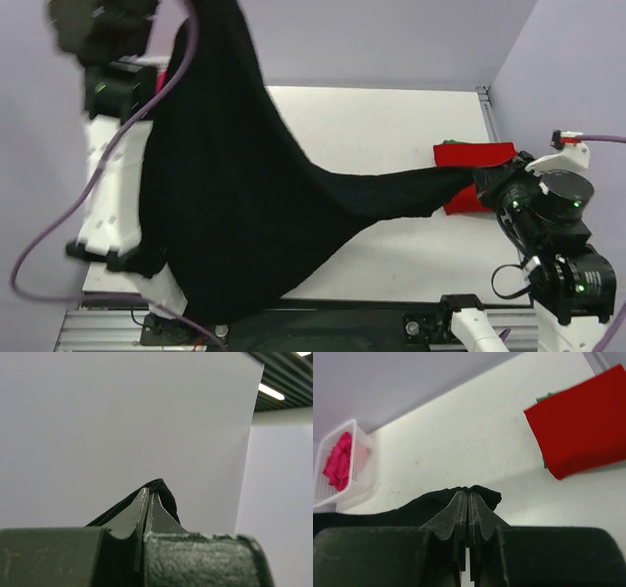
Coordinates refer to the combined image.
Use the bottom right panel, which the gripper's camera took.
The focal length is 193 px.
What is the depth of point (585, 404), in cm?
43.0
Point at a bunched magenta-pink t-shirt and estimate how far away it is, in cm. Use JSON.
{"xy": [340, 462], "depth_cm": 86.6}
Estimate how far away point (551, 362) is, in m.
0.588
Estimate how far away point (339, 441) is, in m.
0.897
